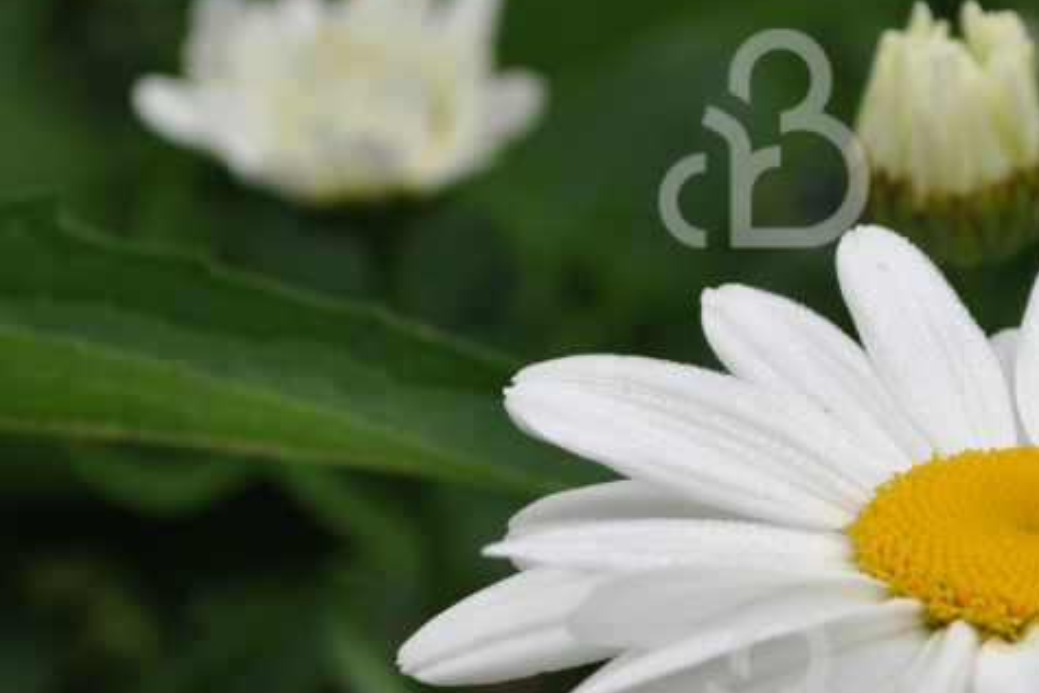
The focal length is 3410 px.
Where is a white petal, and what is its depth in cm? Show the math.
Position in the image: (693, 435)
Edge pixels: (514, 382), (869, 492)
Span in the image = √((869 - 514)² + (492 - 382)²) = 372 px
Real span ≈ 2.5 cm
Distance = focal length · real span / span in the image = 3410 · 2.5 / 372 = 22.9 cm
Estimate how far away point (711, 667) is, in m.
0.208
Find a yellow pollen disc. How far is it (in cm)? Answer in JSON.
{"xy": [1033, 540], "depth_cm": 21.8}
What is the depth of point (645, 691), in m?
0.207
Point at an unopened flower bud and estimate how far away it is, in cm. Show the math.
Position in the image: (958, 137)
Edge pixels: (941, 18), (974, 262)
Span in the image = √((974 - 941)² + (262 - 18)²) = 246 px
Real span ≈ 2.1 cm
Distance = focal length · real span / span in the image = 3410 · 2.1 / 246 = 29.1 cm
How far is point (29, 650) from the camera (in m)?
0.412
